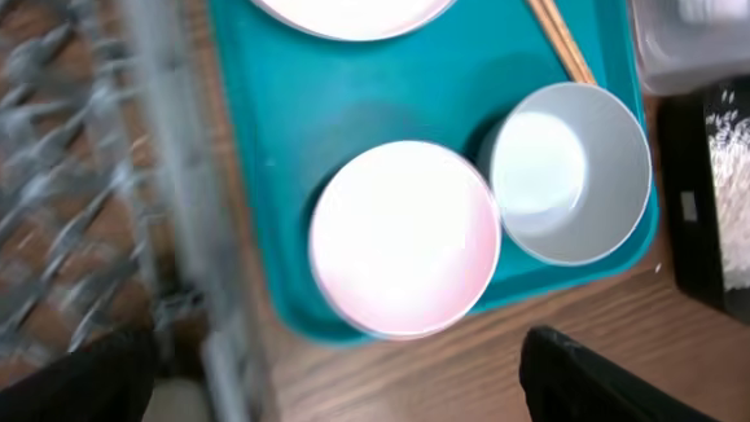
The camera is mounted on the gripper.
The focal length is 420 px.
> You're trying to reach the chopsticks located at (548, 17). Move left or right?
Right
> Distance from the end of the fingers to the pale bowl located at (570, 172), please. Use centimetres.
30 cm
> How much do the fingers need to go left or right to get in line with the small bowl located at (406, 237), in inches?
Right 2 in
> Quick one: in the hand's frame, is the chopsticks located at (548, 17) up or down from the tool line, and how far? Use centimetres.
Up 5 cm
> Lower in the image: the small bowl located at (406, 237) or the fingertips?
The fingertips
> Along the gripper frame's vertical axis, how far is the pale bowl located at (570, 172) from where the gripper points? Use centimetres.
Down 6 cm
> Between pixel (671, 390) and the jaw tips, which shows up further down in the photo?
Pixel (671, 390)
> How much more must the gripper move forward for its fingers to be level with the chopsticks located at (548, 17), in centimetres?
28 cm
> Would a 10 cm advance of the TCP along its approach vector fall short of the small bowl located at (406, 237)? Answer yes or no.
Yes
